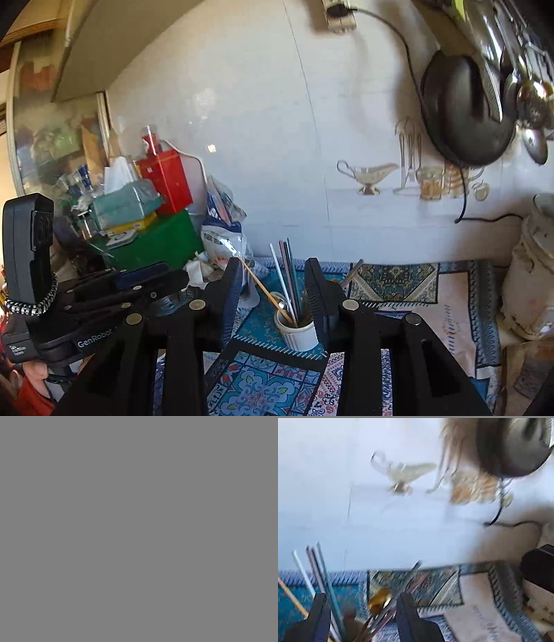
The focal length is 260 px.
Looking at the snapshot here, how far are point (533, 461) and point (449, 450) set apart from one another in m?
0.198

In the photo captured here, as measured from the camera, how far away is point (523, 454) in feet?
1.581

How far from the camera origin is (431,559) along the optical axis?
2.034ft

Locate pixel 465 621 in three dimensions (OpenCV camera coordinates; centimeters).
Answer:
(12.5, 21.2, 57.3)

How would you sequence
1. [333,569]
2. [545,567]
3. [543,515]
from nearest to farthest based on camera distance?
[545,567], [333,569], [543,515]

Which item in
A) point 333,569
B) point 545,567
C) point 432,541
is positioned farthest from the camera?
point 432,541

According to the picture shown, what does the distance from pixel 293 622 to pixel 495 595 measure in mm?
509

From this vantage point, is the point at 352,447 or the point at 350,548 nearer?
the point at 352,447

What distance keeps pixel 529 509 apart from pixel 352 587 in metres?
0.509

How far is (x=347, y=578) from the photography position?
1.790 feet

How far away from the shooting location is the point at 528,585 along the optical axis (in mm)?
668

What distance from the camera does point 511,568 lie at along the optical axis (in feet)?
2.318

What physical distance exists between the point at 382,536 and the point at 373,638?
0.762 ft

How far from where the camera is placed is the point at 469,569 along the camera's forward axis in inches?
26.48

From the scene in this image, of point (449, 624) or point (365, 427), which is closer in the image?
point (365, 427)

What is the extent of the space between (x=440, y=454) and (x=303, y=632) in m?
0.462

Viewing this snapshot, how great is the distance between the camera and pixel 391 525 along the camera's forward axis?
534mm

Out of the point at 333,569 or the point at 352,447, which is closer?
the point at 352,447

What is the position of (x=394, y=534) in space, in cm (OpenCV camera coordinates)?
(-4.5, 0.8, 54.7)

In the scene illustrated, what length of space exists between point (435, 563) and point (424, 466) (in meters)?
0.248

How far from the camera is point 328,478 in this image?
17.24 inches

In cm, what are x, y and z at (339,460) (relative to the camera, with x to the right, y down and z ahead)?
(-13.3, -12.5, 43.1)

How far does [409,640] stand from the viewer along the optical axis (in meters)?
0.091
